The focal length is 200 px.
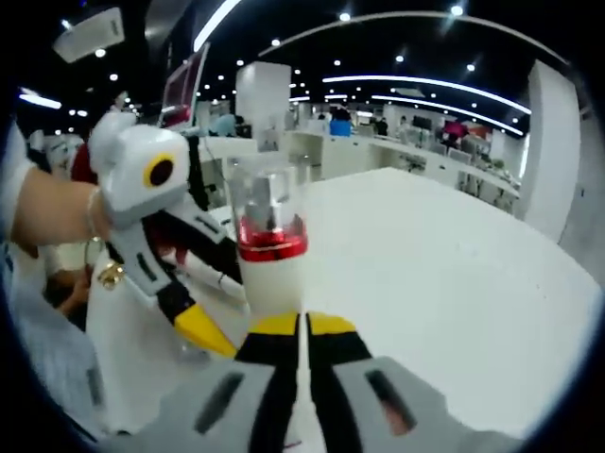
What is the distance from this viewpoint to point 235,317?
194mm

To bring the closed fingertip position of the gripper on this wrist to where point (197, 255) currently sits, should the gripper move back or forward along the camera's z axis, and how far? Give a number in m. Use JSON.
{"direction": "forward", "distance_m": 0.039}

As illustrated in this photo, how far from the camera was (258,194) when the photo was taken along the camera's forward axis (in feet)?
0.29

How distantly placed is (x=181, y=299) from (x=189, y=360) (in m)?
0.09

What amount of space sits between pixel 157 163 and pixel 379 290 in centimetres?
27.1

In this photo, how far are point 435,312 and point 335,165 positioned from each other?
106.32 inches

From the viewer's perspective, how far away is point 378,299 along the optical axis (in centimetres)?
22.2

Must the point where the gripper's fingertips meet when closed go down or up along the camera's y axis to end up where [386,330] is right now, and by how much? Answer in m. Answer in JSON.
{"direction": "down", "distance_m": 0.060}

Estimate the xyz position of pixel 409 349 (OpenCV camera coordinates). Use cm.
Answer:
(11.1, 13.0, 15.5)

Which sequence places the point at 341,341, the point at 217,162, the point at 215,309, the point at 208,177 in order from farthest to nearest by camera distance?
1. the point at 208,177
2. the point at 217,162
3. the point at 215,309
4. the point at 341,341

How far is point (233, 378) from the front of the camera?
49 mm

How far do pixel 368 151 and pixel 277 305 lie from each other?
2.53m

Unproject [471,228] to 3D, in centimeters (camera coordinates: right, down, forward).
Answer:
(44.3, 1.0, 38.6)

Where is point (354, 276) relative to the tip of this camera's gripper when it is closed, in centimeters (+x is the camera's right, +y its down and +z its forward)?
(5.8, 1.4, 13.3)

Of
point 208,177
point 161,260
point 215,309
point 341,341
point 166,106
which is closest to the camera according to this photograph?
point 341,341

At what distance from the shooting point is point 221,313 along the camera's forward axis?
196 mm

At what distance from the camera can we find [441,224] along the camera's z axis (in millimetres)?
400

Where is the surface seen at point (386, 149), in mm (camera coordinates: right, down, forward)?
(1189, -1088, 2533)

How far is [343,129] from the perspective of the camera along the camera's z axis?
2617 millimetres

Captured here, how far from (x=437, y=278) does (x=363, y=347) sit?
25.1cm

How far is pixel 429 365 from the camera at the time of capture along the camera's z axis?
0.437 ft

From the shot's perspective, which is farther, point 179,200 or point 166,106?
point 166,106

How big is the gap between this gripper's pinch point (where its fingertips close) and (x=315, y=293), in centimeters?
10.9

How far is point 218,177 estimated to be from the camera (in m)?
1.83

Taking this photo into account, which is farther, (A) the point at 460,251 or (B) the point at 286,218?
(A) the point at 460,251

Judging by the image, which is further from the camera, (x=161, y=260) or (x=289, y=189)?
(x=161, y=260)

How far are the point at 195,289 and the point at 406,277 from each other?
292mm
